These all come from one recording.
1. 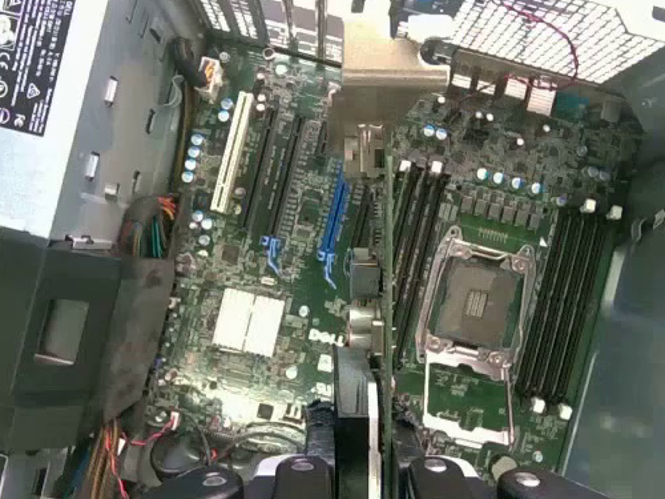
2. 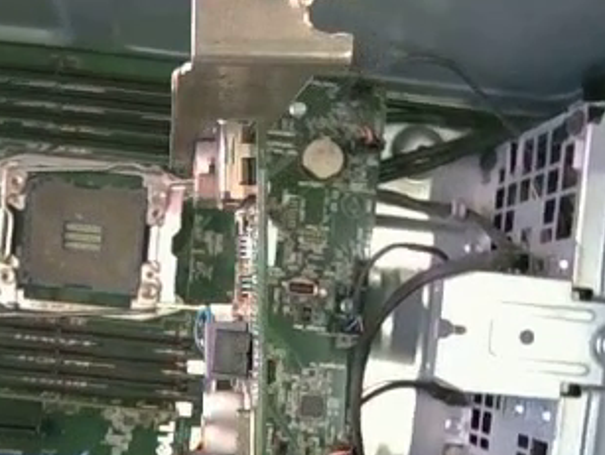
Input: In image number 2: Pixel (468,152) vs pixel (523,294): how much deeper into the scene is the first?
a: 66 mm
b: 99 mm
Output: b
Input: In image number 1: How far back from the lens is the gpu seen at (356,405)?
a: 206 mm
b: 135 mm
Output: b
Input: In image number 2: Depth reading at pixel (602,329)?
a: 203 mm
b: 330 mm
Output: b
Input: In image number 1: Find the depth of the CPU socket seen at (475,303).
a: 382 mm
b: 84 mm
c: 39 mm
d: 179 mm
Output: a
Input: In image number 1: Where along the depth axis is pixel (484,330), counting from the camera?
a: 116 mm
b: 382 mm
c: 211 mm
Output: b
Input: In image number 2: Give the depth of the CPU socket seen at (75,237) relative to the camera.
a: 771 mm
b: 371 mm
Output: b
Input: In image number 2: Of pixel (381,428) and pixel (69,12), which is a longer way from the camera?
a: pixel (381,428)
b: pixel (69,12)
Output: a
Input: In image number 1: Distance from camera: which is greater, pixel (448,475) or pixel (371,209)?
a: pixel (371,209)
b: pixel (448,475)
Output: a
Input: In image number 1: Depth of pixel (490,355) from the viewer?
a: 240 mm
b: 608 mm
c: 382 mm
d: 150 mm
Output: c
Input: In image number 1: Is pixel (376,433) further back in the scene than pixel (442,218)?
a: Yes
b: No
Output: b
